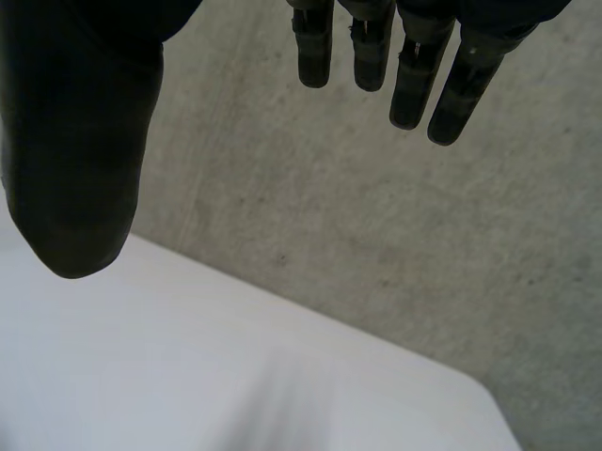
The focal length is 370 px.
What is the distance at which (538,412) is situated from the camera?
2.278ft

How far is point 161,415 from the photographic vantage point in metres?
0.371

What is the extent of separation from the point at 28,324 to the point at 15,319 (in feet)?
0.054

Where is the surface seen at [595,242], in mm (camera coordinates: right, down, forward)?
(511, 35, 629)

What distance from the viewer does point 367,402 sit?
0.500 meters

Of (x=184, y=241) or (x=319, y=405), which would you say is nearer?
(x=319, y=405)

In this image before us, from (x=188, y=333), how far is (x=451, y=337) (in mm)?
481

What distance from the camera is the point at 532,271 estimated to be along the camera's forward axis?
2.141 feet

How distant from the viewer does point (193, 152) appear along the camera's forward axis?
71.9cm

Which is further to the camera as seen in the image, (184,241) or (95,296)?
(184,241)

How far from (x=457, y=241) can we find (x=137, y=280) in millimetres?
557

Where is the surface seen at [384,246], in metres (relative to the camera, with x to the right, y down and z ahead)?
(0.160, 0.045, 0.689)

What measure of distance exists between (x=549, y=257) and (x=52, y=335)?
0.763 meters

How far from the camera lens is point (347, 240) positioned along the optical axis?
0.698 meters

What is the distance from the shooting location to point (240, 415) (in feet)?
1.330

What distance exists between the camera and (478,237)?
65.8 centimetres

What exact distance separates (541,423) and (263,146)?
0.743m

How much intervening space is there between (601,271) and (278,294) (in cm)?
57.5

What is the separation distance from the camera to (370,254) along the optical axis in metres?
0.695

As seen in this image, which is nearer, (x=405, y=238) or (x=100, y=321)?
(x=100, y=321)

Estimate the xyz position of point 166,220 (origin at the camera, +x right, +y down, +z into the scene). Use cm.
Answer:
(-26.6, -0.4, 75.3)
